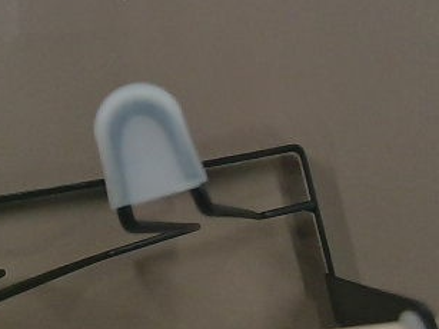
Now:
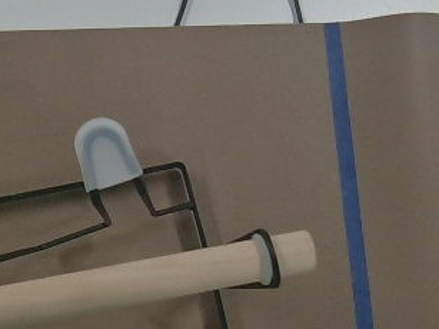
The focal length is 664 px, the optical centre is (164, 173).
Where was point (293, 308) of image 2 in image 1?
out of view
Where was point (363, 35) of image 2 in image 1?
out of view
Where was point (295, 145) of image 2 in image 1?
out of view
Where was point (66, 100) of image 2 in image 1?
[145, 56]
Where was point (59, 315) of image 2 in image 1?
out of view
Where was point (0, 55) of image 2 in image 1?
out of view
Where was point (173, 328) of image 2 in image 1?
out of view
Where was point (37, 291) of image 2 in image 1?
out of view
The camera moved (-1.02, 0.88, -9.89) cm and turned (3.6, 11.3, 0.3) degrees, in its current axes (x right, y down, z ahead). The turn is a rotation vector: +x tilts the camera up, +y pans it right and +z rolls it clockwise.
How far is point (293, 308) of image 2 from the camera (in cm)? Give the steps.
Match in image 1: out of view, so can't triangulate
Depth by eye: about 38.7 cm
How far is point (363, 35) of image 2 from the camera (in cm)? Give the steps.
Match in image 1: out of view, so can't triangulate
Depth by eye: about 41.8 cm
